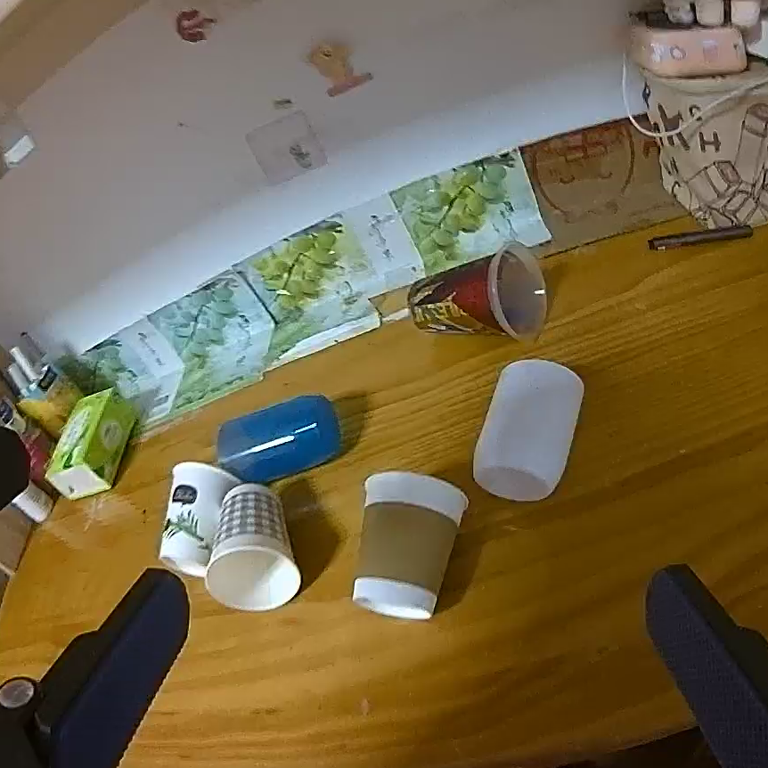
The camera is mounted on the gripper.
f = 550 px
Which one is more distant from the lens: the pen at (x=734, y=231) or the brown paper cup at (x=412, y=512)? the pen
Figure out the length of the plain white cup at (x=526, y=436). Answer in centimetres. approx. 9.9 cm
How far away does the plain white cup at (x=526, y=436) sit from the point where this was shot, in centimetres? approx. 35.2 cm
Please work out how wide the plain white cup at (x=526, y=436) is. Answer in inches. approx. 2.4 in
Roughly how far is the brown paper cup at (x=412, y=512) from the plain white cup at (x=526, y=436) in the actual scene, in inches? approx. 3.5 in
